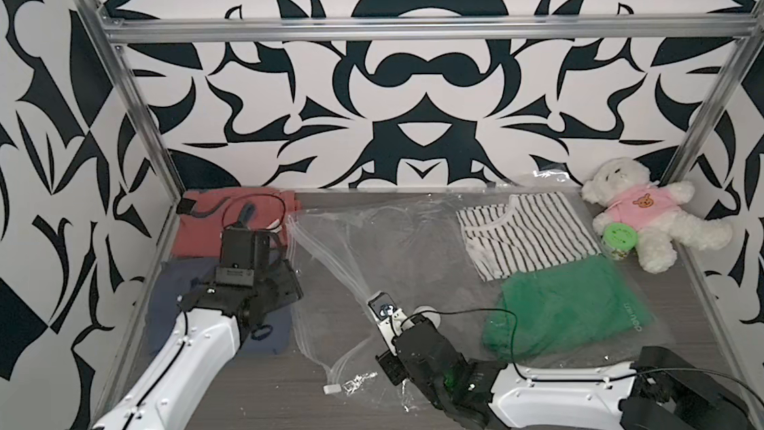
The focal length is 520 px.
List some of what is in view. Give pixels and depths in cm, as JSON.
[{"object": "green folded garment", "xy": [588, 303], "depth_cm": 100.7}, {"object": "white teddy bear pink shirt", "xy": [629, 195], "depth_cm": 111.7}, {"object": "black white striped shirt", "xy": [523, 233], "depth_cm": 112.8}, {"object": "aluminium frame crossbar", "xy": [735, 24], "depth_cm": 93.7}]
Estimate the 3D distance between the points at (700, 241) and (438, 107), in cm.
59.2
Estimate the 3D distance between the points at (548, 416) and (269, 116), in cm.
83.9
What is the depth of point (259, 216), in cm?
114.5
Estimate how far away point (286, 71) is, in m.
1.025
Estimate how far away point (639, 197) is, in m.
1.106
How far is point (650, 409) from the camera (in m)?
0.472
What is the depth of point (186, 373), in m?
0.503
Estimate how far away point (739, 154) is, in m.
1.015
